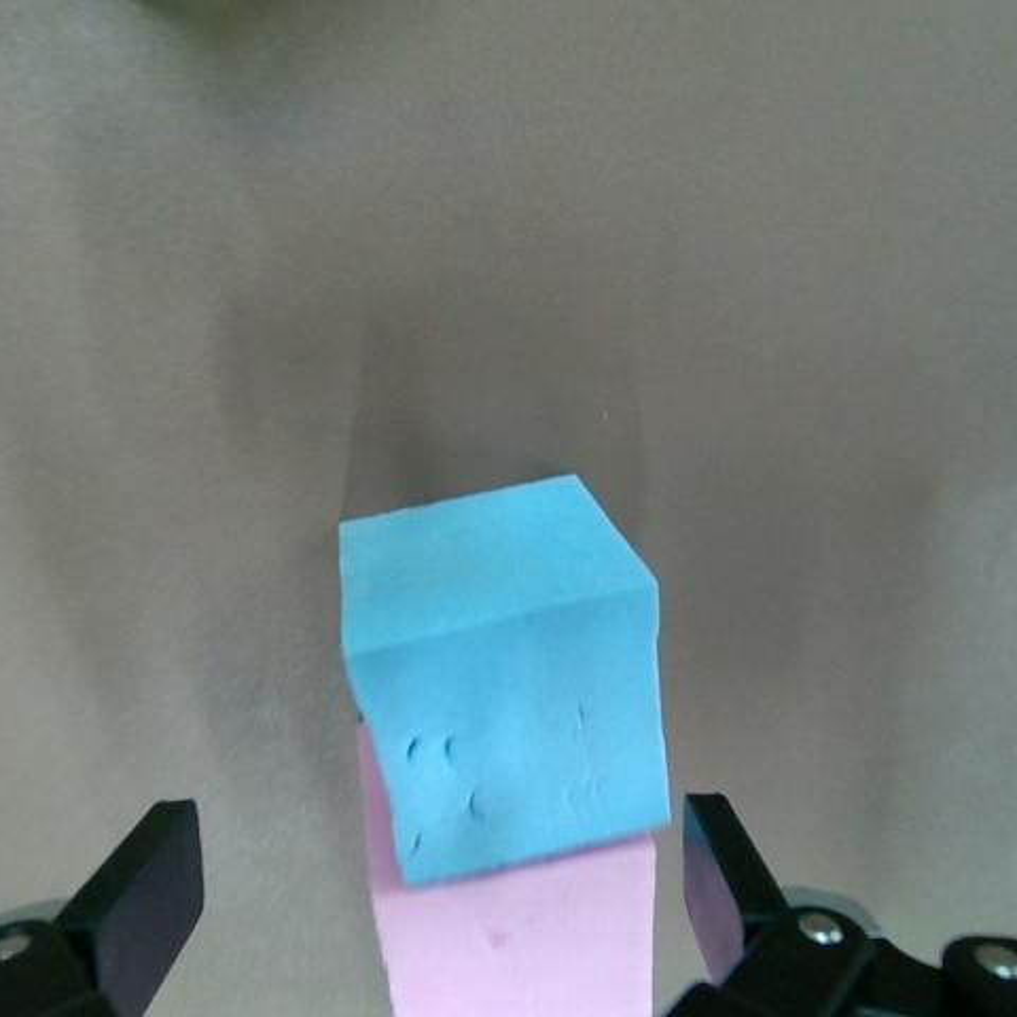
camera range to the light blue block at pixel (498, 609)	14.5 centimeters
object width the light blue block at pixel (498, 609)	5.4 centimeters
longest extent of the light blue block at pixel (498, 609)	7.9 centimeters
